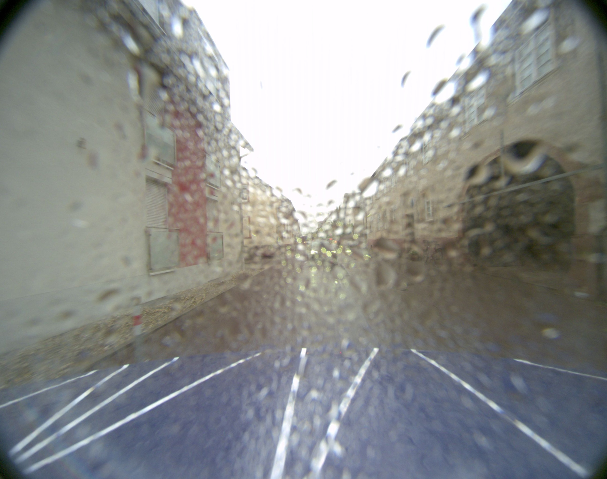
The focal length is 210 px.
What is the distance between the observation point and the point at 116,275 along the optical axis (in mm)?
4405

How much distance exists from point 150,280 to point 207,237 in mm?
2978

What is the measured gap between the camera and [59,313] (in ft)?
11.3

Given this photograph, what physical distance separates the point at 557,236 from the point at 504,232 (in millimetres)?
2454

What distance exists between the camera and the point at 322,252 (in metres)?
13.5

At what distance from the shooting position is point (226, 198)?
30.5 ft

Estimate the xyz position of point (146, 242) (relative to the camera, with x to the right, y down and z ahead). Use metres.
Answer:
(-3.73, 0.02, 5.02)

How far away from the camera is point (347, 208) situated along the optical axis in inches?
1609

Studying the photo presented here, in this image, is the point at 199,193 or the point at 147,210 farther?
the point at 199,193

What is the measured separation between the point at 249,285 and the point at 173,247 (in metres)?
2.84

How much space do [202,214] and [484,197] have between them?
1028 centimetres

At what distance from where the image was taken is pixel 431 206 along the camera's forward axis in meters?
10.7

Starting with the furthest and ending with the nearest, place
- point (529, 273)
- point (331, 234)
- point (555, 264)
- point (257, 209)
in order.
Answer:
point (331, 234) → point (257, 209) → point (555, 264) → point (529, 273)

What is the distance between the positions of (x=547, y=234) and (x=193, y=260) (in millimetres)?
13037

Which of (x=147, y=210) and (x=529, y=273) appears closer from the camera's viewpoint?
(x=147, y=210)

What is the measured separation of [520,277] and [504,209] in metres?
2.55

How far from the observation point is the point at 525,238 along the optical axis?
822cm

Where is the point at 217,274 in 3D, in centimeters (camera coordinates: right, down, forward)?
(-340, 129, 836)

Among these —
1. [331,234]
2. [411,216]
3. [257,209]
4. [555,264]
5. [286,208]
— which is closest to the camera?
[555,264]

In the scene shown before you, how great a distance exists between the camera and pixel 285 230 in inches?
852

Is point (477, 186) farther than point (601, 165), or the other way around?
point (477, 186)

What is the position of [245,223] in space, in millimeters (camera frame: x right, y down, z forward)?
(-5326, -1655, 19288)

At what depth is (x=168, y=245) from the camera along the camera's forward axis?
19.3 feet
